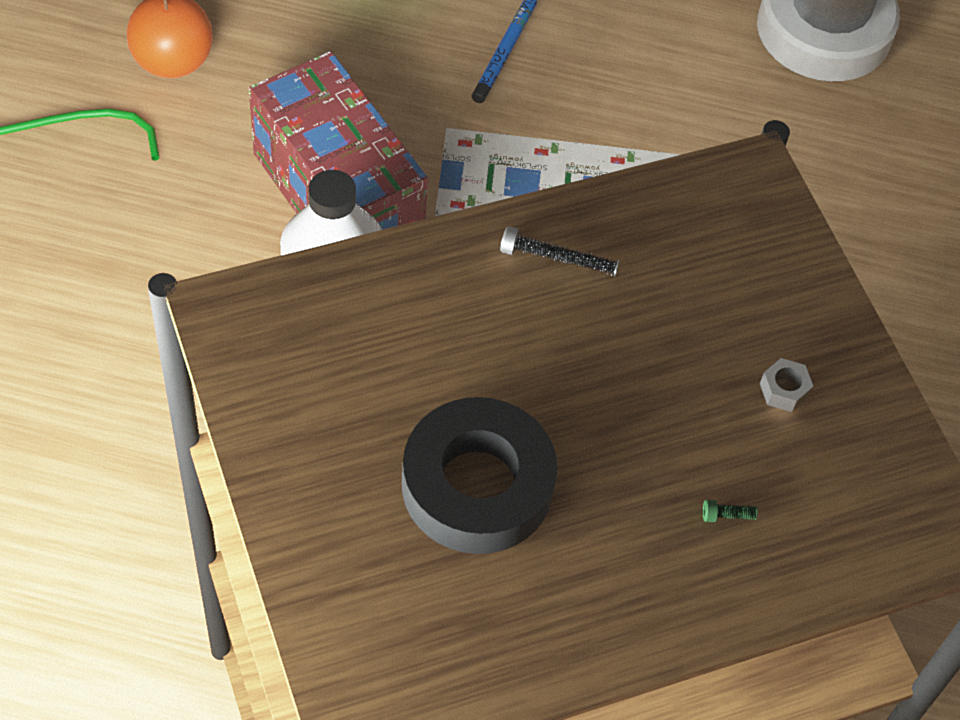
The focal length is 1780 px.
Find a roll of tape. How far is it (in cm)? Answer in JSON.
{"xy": [468, 513], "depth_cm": 72.9}
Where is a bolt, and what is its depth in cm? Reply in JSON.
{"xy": [727, 511], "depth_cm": 75.0}
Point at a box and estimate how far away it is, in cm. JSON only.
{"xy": [333, 134], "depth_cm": 129.3}
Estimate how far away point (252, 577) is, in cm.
88.2
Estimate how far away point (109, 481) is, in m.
1.226
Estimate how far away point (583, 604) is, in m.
0.731
